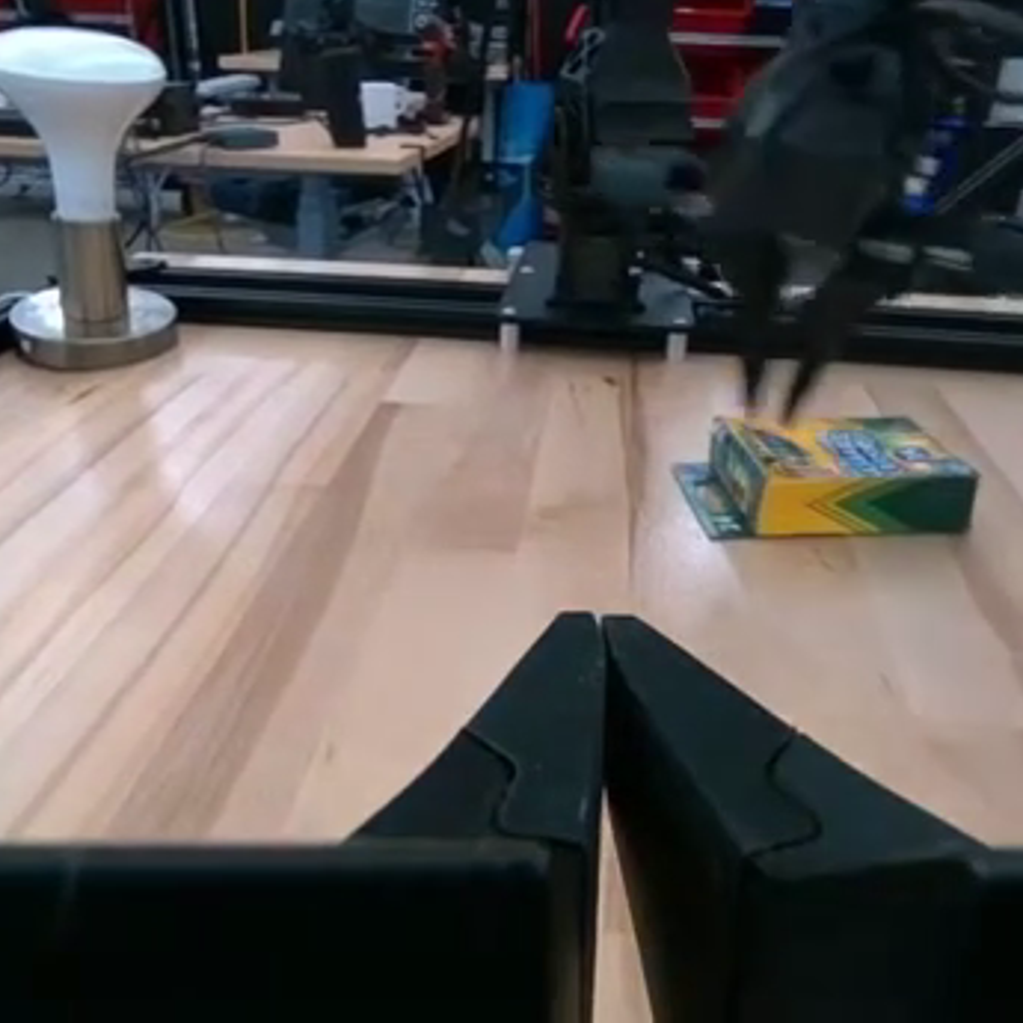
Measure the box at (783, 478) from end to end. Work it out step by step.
Physical size ≈ 13.0 cm
Edges: (677, 478), (977, 478)
Apparent size = 977 - 677 = 300 px
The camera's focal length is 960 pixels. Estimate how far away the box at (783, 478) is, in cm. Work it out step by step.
Distance from the camera = focal length * physical size / apparent size = 960 * 13.0 / 300 = 41.6 cm
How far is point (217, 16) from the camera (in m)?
3.561
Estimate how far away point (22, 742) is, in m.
0.287
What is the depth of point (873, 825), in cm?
6.0
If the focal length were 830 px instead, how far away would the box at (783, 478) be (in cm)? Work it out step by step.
Distance from the camera = focal length * physical size / apparent size = 830 * 13.0 / 300 = 36.0 cm
